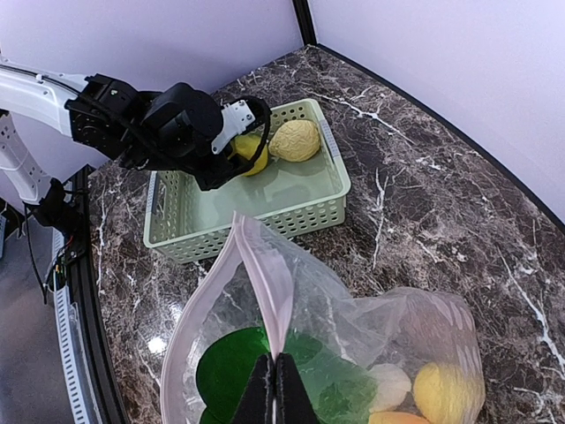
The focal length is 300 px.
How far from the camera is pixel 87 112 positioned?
263 mm

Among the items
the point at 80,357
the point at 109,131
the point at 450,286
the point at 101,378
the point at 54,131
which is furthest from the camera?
the point at 54,131

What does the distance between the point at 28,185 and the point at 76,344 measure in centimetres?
30.3

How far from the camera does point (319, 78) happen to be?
2.099 feet

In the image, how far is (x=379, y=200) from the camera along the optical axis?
43.6 centimetres

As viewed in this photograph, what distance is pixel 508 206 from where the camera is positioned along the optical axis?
366mm

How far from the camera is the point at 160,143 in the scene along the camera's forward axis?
0.302 metres

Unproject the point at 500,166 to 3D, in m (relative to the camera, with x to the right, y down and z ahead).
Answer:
(0.375, -0.077, 0.402)

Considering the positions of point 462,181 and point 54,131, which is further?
point 54,131

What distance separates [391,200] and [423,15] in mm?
328

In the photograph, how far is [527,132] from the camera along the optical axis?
1.102ft

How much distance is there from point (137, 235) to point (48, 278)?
26.7 centimetres

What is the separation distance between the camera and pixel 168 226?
467mm

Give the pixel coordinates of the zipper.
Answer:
(269, 283)

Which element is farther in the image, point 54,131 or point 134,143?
point 54,131

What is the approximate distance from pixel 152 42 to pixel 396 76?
1.846 feet

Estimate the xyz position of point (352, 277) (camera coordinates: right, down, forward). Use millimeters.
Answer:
(104, 86, 386)

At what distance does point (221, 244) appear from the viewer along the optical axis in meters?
0.424
